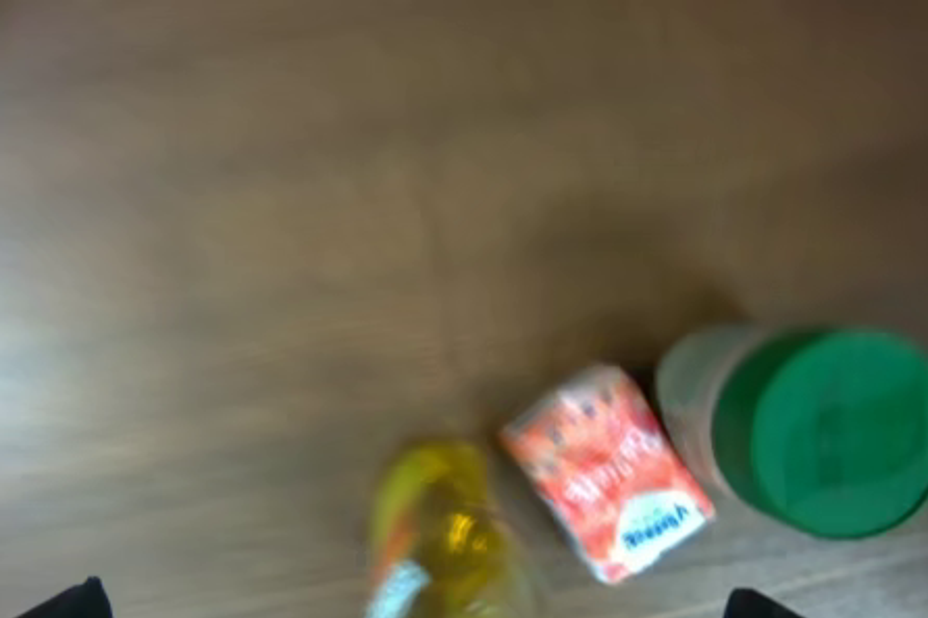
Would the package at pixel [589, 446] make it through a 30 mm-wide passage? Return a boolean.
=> false
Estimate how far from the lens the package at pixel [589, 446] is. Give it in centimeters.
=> 26.0 cm
